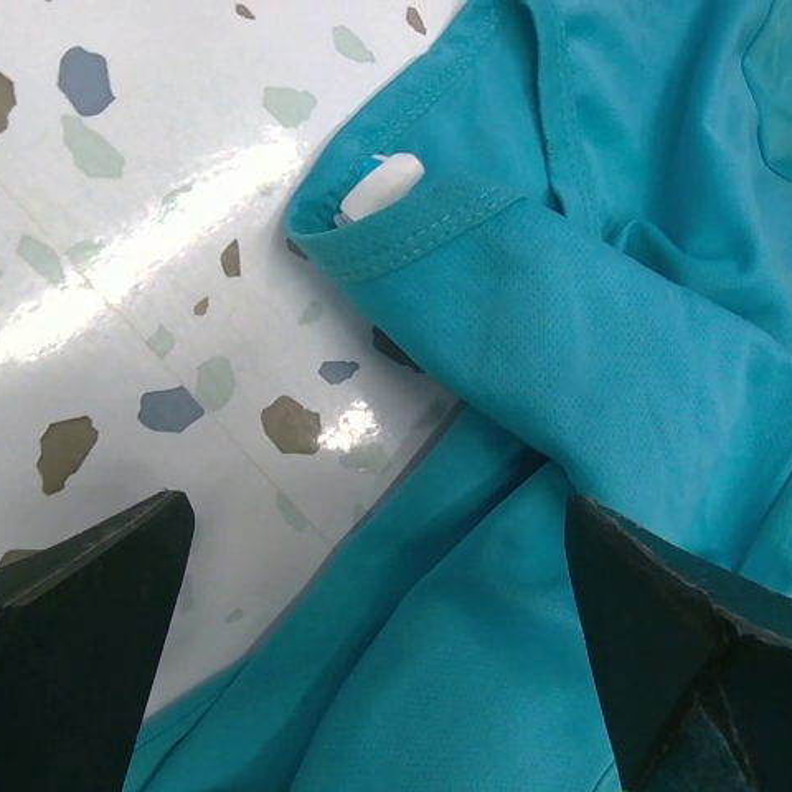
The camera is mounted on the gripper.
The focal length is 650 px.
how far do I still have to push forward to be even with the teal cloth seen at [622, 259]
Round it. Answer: 6 centimetres.
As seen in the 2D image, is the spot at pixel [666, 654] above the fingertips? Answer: No.
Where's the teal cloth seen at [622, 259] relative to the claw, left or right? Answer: Right.
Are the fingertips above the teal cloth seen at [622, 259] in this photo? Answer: No.
